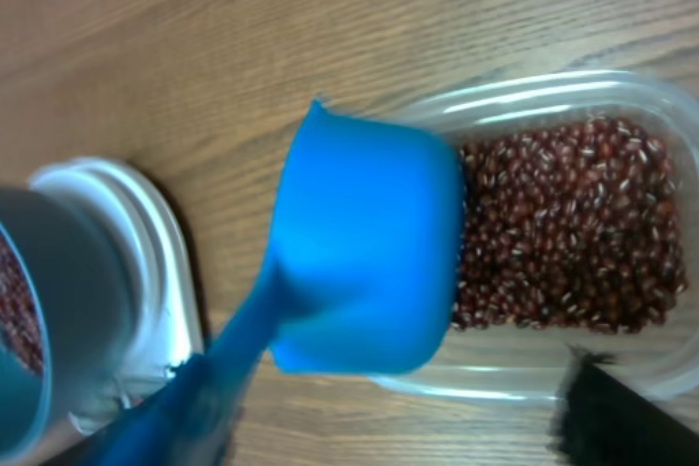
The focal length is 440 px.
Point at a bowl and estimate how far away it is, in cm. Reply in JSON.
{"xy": [62, 248], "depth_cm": 24.2}
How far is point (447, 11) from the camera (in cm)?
23.2
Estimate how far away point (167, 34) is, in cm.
30.2
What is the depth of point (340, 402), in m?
0.287
